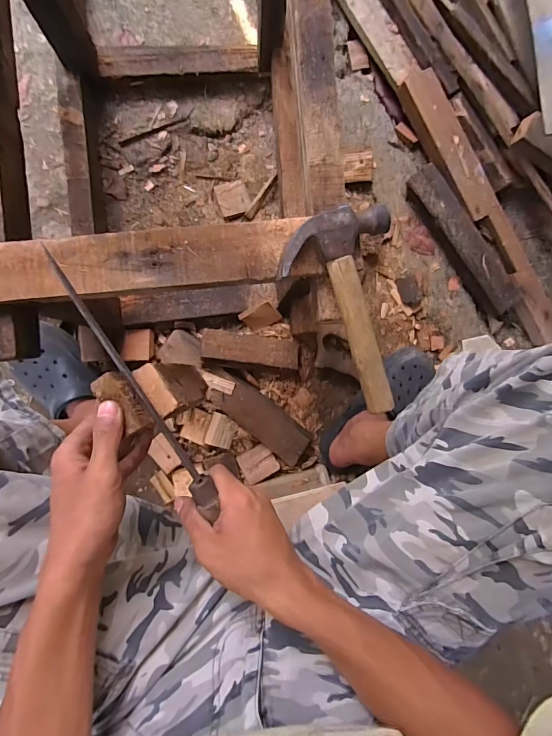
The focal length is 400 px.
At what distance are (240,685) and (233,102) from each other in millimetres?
889

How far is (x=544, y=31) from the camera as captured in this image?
26.78 inches

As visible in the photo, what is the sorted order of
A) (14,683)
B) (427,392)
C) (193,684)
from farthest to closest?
(427,392)
(193,684)
(14,683)

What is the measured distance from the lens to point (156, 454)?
30.24 inches

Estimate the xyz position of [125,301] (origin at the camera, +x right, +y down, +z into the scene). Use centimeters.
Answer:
(-26.8, -11.9, 72.2)

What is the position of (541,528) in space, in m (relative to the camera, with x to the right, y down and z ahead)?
(0.211, 0.127, 0.322)

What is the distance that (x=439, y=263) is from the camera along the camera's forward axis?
31.15 inches

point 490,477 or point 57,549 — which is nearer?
point 57,549

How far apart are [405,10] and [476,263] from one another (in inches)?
18.93

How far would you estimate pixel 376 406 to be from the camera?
1.420ft

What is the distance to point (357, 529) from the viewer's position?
0.432 meters

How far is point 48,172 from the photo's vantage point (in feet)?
2.459

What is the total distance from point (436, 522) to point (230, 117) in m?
0.778

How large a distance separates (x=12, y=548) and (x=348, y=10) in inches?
38.92

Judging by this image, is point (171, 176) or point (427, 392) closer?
point (427, 392)

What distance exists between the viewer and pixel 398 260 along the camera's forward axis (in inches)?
31.12

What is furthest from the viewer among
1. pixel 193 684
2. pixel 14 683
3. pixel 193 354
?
pixel 193 354

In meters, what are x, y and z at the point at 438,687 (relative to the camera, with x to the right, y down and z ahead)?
(0.127, 0.250, 0.317)

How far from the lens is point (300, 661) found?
1.146 feet

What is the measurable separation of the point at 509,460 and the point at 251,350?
468 millimetres

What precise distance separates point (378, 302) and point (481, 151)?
1.074 ft

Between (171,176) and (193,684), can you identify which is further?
(171,176)

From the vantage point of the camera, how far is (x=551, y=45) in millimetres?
685
